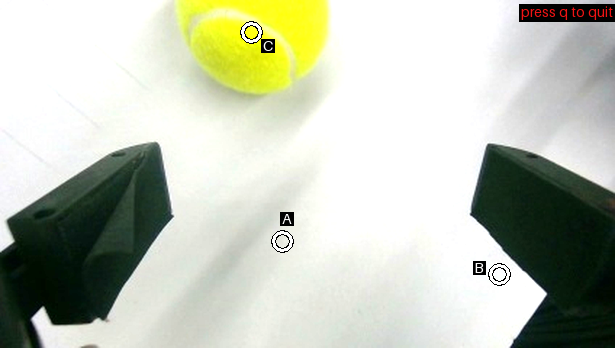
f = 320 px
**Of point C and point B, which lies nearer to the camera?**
point C

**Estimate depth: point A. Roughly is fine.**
approx. 7 inches

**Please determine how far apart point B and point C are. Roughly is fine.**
approx. 8 inches

